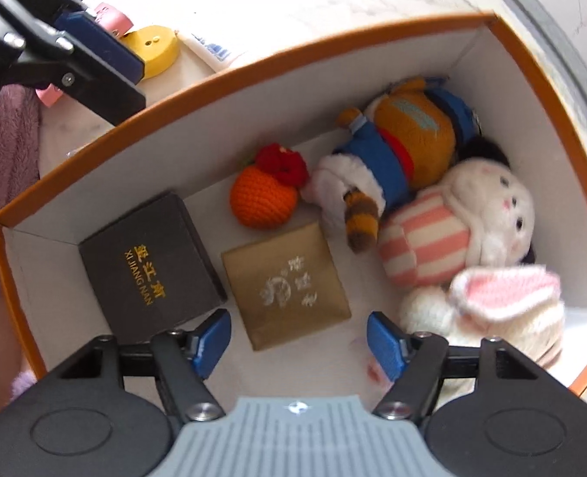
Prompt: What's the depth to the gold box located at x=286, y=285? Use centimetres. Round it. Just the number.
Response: 17

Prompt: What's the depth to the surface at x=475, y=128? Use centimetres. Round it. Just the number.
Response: 19

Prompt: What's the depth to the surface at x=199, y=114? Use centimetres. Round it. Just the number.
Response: 15

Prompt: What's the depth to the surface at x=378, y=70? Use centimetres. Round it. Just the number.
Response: 17

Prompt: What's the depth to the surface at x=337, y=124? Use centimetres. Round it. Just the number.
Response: 22

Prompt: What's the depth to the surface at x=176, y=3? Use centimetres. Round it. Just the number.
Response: 24

